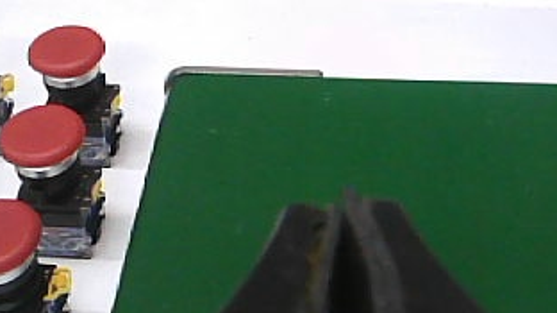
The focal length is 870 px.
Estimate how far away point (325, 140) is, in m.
0.409
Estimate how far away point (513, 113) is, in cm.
42.4
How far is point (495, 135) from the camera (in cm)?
41.3
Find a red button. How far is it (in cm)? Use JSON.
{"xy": [66, 52], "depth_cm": 44.5}
